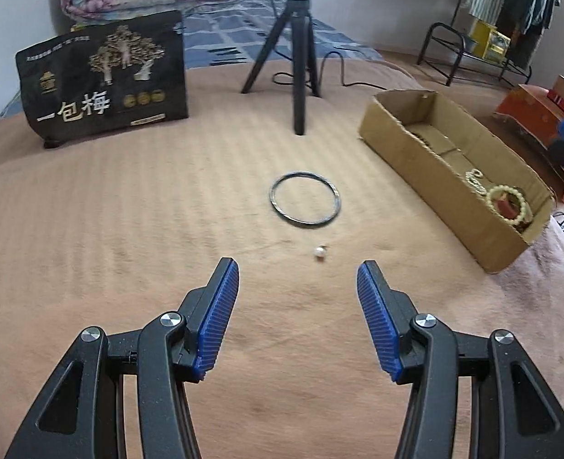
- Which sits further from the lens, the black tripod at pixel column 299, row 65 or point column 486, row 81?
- The farther one is point column 486, row 81.
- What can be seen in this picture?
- Two black and blue gripper fingers reach over a light brown surface holding a thin ring, a tiny pale object, a black printed bag, tripod legs and an open box with jewellery-like items inside.
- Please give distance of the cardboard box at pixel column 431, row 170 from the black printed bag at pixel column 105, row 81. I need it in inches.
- Around 15.6in.
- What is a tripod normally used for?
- Holding a camera or similar device steady
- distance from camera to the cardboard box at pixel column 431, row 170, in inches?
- Its depth is about 10.2in.
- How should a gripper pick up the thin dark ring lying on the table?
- Grip it gently by its rim so that it does not bend or slip.
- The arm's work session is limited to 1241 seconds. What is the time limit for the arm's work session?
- The work session is limited to 1241 seconds.
